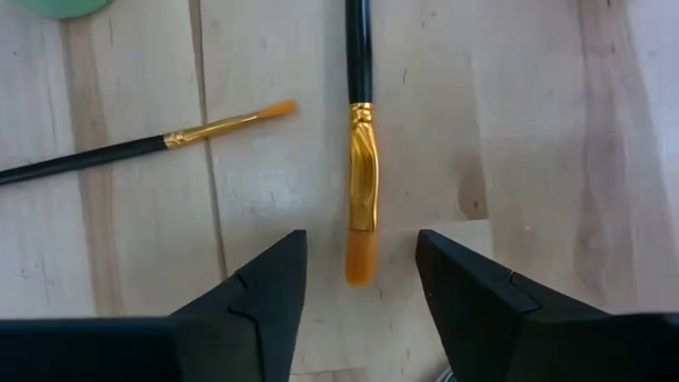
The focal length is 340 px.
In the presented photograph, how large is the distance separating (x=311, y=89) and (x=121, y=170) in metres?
0.066

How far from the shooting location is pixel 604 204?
10.4 centimetres

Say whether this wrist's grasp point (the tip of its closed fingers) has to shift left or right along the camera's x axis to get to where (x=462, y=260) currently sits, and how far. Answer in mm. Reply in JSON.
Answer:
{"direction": "right", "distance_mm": 20}

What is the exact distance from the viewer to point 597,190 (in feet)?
0.341

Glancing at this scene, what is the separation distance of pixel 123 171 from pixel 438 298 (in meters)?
0.104

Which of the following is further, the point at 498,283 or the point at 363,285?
the point at 363,285

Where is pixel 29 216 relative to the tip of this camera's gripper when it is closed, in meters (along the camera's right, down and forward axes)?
(-0.110, -0.009, 0.001)

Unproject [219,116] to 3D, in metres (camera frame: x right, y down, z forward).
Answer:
(-0.037, -0.022, 0.107)

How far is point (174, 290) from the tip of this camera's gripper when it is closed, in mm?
64

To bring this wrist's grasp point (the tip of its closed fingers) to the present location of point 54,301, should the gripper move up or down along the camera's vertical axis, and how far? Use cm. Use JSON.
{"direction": "down", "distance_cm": 1.9}

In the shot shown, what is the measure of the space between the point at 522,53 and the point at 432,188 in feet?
0.161

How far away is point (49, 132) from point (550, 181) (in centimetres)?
15.8

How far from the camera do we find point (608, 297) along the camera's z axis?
4.11 inches

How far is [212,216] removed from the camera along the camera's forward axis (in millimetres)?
108

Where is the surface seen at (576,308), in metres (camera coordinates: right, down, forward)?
(0.043, 0.022, 0.061)

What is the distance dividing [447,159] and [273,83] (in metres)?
0.058

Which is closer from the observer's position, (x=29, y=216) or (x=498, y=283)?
(x=498, y=283)

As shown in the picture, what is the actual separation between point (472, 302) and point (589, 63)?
3.24 inches

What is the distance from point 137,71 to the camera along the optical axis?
0.108 m

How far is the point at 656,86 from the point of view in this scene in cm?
10.2

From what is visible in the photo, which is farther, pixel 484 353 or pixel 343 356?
pixel 343 356

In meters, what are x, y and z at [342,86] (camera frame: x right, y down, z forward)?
(0.001, -0.031, 0.106)

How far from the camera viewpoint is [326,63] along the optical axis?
10.6 centimetres

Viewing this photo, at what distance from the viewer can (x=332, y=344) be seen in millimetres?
108

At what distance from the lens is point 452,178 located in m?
0.105
